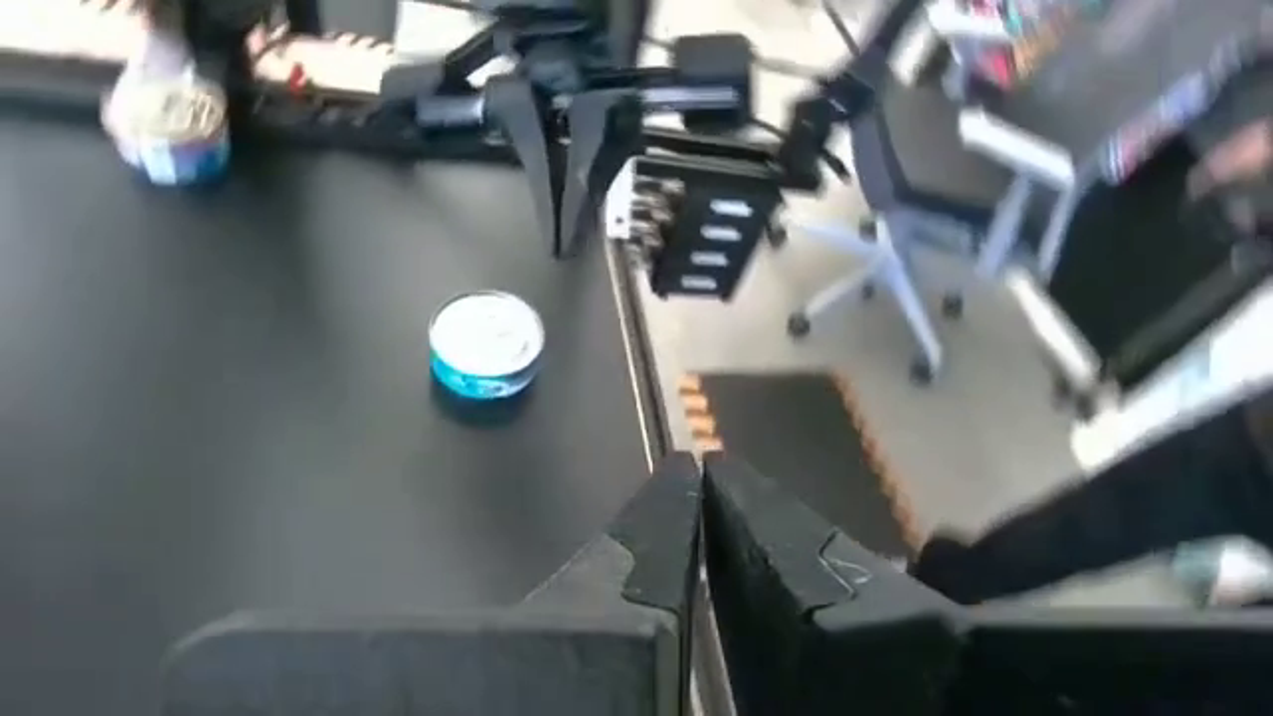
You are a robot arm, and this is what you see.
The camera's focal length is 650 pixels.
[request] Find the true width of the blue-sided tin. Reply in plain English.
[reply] The width of the blue-sided tin is 0.083 m.
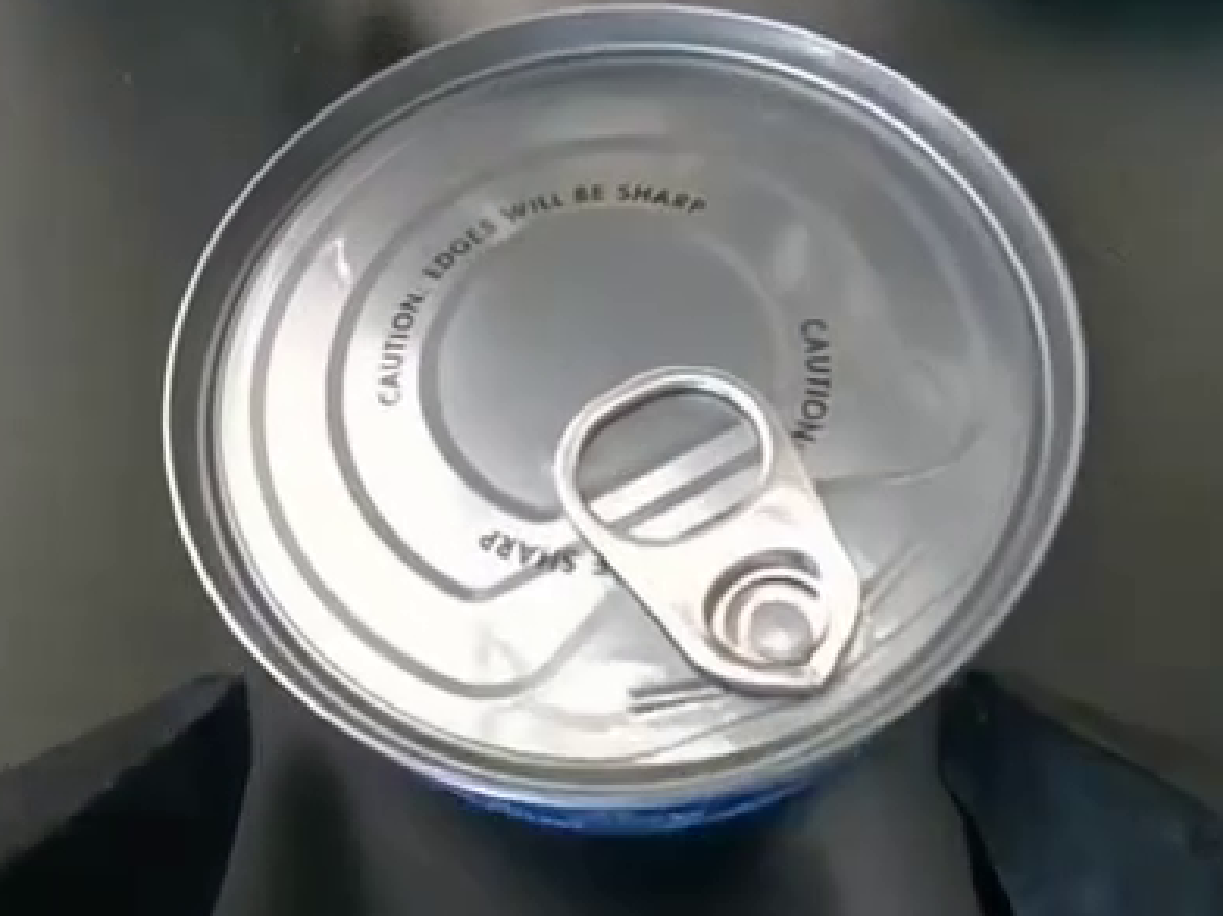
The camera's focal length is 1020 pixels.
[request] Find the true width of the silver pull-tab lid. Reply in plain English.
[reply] The width of the silver pull-tab lid is 0.021 m.
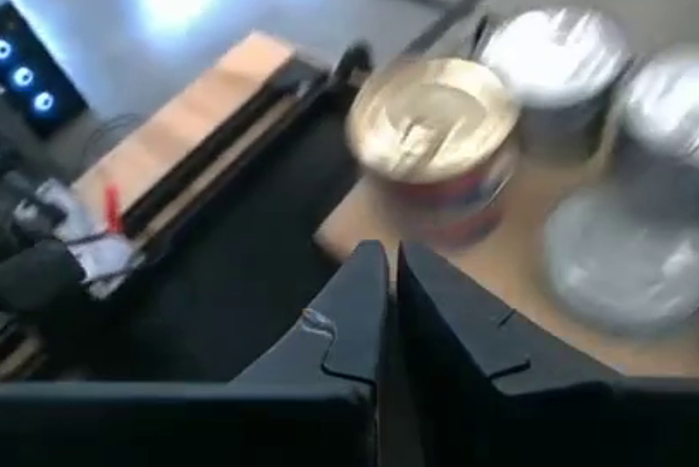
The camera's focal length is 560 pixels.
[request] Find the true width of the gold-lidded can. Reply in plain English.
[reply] The width of the gold-lidded can is 0.089 m.
